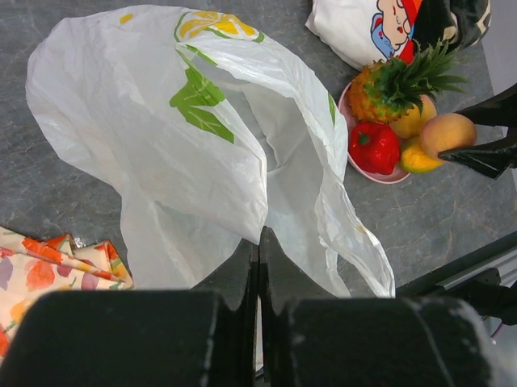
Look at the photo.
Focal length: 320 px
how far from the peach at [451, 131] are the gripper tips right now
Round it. approximately 42 centimeters
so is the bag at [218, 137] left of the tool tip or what yep
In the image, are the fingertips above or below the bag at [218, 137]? below
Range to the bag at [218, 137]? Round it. approximately 14 centimeters
